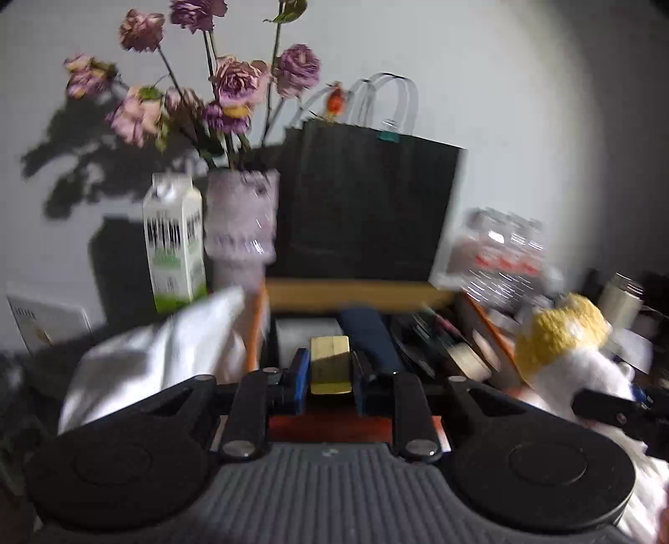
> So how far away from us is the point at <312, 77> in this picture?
Estimated at 318 millimeters.
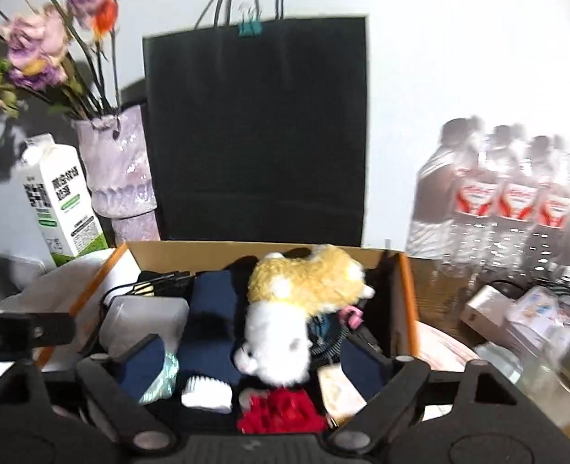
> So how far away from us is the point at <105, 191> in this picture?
Estimated at 406 millimeters.
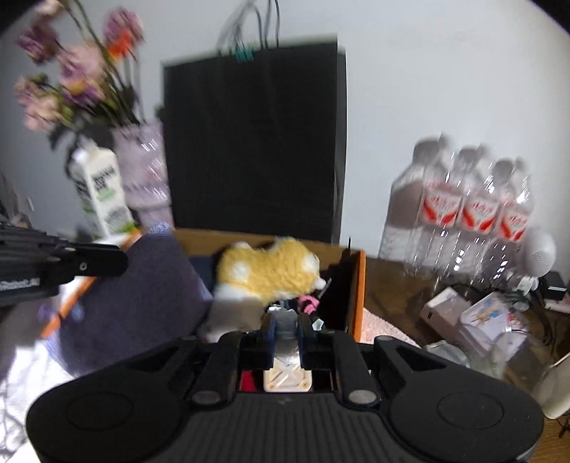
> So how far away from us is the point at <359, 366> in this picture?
Estimated at 70 millimeters.
